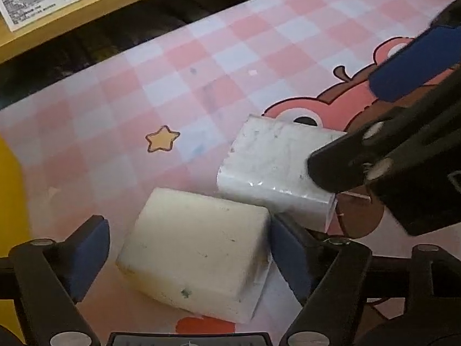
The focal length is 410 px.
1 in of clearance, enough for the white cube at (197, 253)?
nope
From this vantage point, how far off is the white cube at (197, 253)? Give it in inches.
5.7
